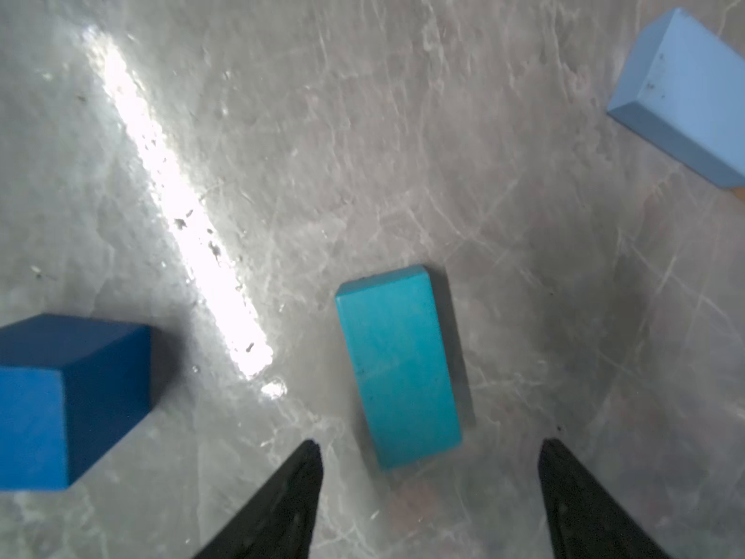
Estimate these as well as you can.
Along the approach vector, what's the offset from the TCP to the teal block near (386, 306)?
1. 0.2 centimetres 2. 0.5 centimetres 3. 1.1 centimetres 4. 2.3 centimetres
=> 4
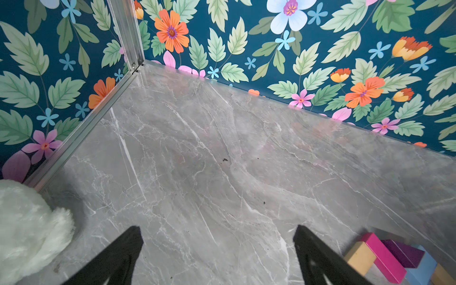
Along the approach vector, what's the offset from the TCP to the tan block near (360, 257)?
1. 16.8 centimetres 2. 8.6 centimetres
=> 2
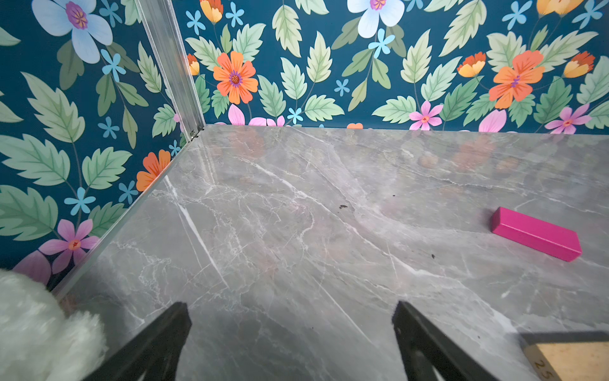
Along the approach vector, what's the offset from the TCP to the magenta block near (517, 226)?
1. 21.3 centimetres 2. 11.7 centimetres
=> 2
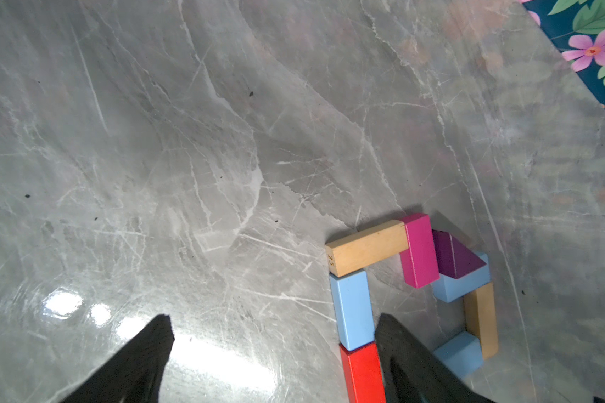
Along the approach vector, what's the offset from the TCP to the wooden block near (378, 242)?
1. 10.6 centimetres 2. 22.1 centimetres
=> 1
